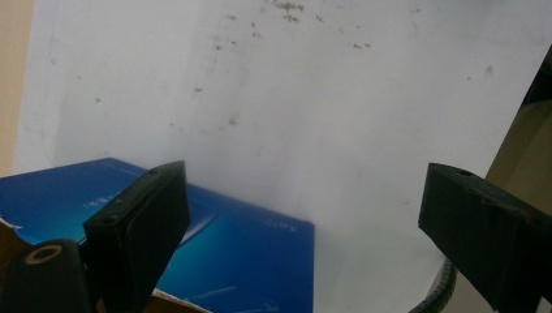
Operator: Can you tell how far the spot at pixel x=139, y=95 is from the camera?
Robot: approx. 306 millimetres
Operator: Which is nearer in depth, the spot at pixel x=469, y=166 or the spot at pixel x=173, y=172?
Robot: the spot at pixel x=173, y=172
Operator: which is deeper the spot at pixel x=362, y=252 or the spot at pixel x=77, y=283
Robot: the spot at pixel x=362, y=252
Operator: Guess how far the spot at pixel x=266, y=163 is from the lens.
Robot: approx. 300 millimetres
